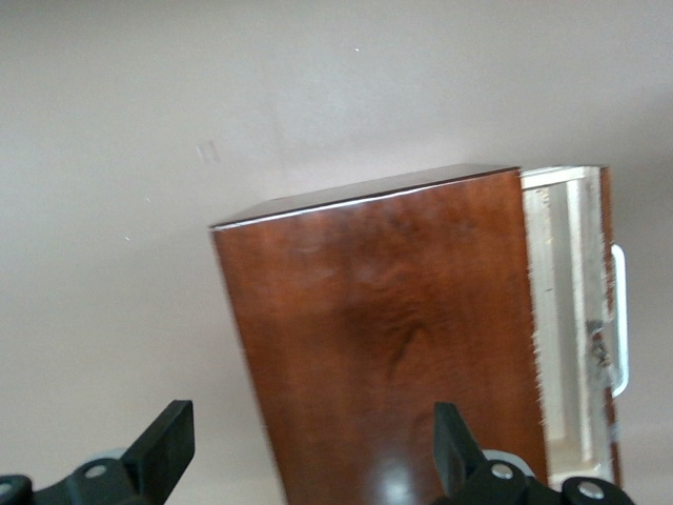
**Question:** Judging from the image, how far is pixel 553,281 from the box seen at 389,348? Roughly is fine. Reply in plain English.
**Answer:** The distance is about 0.19 m.

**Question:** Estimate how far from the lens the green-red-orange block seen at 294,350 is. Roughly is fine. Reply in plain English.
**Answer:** I don't see any green-red-orange block in this image.

